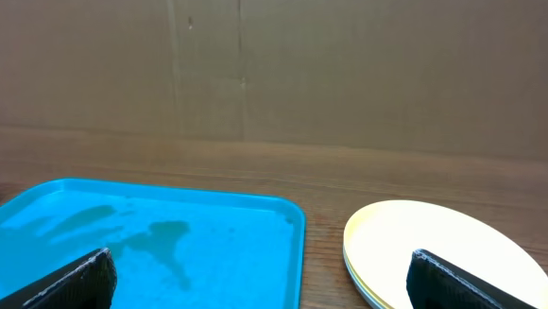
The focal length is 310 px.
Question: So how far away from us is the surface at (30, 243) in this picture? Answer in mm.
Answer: About 357 millimetres.

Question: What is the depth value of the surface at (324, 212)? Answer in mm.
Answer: About 428 millimetres.

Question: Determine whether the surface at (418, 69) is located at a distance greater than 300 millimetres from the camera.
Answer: Yep.

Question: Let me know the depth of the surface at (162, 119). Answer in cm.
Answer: About 67.4 centimetres.

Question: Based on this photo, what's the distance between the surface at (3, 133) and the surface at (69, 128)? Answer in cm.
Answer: About 14.6 centimetres.

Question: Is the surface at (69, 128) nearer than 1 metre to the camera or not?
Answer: Yep.

